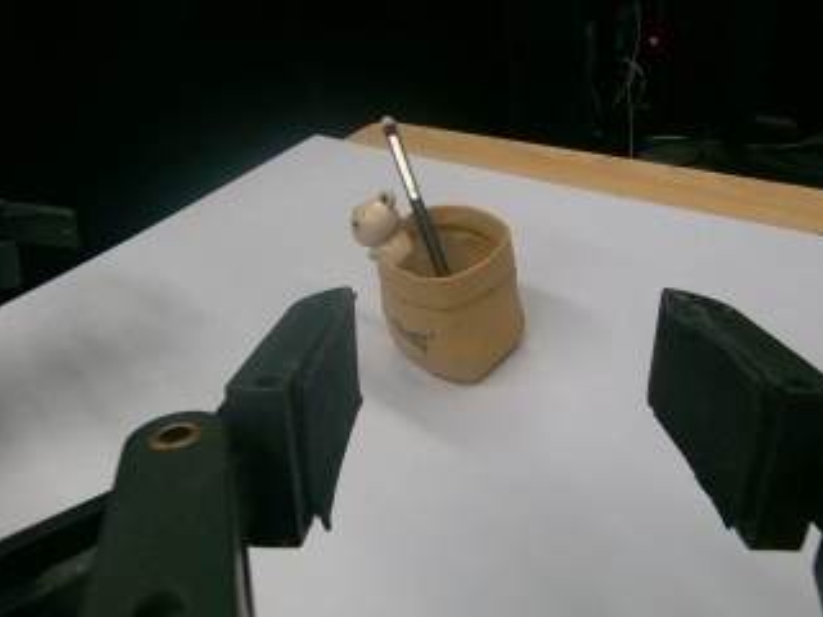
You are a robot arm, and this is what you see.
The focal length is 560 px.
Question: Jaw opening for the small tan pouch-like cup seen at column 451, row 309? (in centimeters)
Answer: 7.4 centimeters

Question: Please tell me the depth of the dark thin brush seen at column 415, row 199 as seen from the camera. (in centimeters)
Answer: 32.3 centimeters

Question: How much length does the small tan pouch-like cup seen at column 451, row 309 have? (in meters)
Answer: 0.104 meters

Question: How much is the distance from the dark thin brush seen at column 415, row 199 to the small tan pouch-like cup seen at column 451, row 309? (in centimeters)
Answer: 7.7 centimeters

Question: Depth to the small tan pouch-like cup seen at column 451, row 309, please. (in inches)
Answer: 11.2 inches

